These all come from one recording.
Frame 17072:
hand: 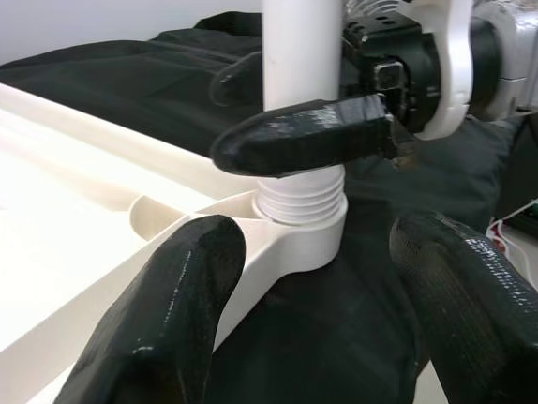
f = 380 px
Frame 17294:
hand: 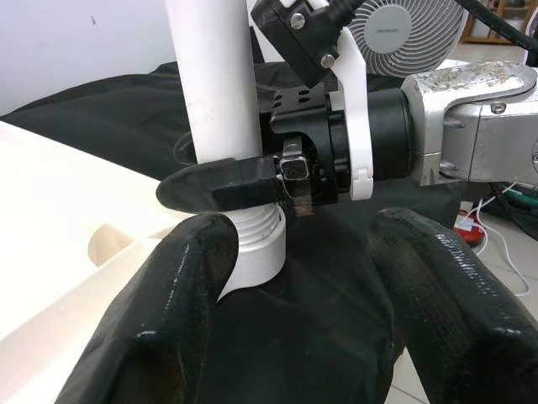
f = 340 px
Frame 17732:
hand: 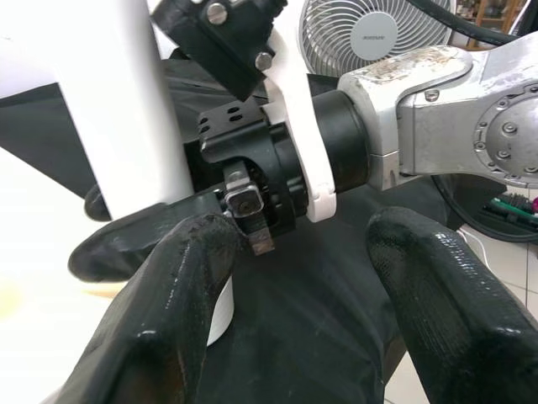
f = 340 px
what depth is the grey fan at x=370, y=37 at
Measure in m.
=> 0.565 m
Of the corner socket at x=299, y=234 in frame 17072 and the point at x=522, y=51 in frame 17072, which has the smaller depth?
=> the point at x=522, y=51 in frame 17072
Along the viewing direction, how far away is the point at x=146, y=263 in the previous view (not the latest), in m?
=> 0.071 m
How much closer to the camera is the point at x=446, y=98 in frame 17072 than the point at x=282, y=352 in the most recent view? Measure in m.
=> 0.046 m
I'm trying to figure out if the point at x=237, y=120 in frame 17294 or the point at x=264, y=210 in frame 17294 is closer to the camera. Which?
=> the point at x=237, y=120 in frame 17294
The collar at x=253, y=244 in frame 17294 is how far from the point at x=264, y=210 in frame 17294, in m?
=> 0.026 m
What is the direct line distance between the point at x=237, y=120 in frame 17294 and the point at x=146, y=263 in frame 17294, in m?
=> 0.109 m
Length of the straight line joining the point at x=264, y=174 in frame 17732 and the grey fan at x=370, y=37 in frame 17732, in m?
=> 0.527 m
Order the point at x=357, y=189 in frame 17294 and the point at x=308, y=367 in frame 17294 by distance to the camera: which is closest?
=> the point at x=357, y=189 in frame 17294
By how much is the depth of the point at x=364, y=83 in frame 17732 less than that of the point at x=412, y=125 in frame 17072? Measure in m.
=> 0.039 m
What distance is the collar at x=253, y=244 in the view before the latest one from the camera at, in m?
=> 0.208 m
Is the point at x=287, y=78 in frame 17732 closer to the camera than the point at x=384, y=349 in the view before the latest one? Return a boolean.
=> true
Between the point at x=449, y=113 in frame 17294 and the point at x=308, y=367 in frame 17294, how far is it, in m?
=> 0.149 m
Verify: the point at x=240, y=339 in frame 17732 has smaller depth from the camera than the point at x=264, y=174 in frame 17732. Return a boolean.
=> false
